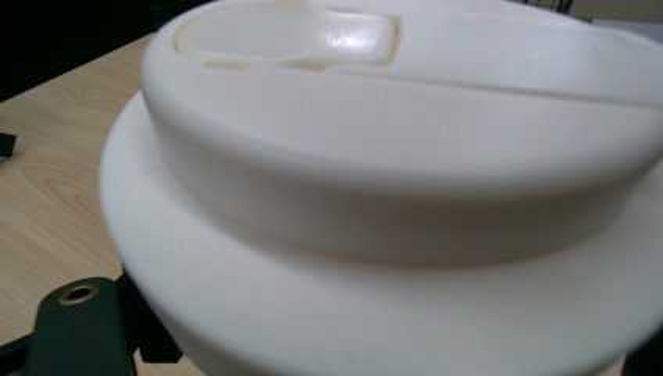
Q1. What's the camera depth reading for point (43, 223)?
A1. 0.280 meters

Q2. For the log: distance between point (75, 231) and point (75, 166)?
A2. 0.093 meters

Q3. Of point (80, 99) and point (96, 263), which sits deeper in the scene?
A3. point (80, 99)

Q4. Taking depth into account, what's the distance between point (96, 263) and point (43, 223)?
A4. 0.079 meters

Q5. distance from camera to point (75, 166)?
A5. 0.331 meters

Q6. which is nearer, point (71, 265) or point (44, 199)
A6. point (71, 265)

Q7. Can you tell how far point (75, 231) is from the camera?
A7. 0.271 meters

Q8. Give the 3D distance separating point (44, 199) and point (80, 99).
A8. 0.190 meters

